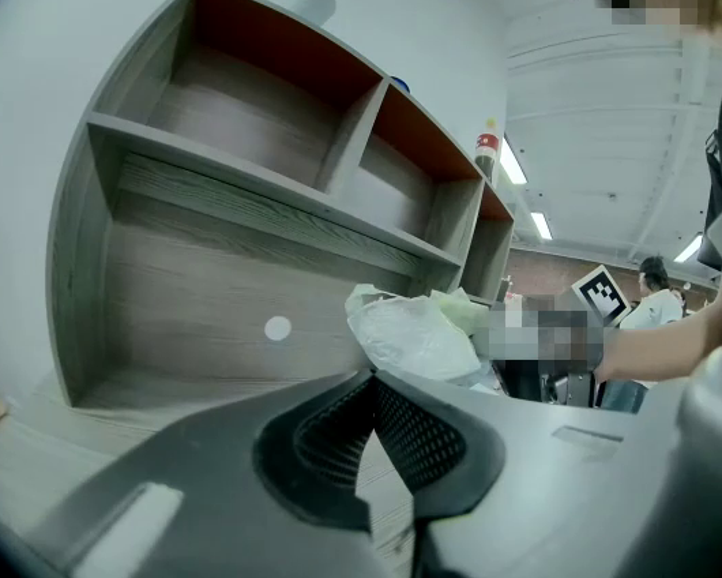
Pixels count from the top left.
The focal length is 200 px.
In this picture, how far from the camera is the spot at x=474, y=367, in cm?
13.0
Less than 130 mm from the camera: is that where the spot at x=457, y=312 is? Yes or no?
No
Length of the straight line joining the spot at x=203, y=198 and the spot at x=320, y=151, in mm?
210
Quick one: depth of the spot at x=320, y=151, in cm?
32.1
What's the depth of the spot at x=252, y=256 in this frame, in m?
0.317
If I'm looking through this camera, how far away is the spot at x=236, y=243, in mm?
297
